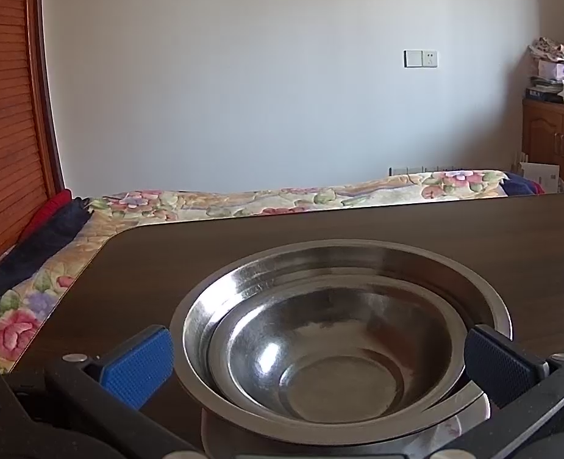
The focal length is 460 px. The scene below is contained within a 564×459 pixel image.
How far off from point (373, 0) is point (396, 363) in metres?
2.173

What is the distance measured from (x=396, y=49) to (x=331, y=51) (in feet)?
1.075

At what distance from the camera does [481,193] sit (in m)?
1.371

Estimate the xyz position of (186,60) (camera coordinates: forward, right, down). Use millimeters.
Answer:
(2117, -487, -831)

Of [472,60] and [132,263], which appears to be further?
[472,60]

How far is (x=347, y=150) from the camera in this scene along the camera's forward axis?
89.91 inches

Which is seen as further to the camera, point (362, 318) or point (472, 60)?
point (472, 60)

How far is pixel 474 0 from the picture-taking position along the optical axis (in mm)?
1990

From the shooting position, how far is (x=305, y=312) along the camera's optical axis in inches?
11.14

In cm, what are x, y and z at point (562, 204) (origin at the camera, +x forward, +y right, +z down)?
(55.2, 39.3, -3.4)

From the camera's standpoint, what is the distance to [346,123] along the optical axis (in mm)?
2234

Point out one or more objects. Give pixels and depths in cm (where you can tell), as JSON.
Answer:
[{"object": "small steel bowl", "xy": [336, 351], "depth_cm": 26.7}, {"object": "wider steel bowl", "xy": [477, 290], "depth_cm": 23.0}, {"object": "dark wooden table", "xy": [562, 253], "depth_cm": 42.3}, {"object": "white plate", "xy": [458, 424]}, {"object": "floral cover", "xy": [294, 195], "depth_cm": 155.0}]

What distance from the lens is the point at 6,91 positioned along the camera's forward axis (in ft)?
3.397

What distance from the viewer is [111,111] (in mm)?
2198

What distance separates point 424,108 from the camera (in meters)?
2.202

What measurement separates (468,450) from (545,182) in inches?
90.79

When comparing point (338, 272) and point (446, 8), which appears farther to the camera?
point (446, 8)

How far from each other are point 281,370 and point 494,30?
2.386 metres
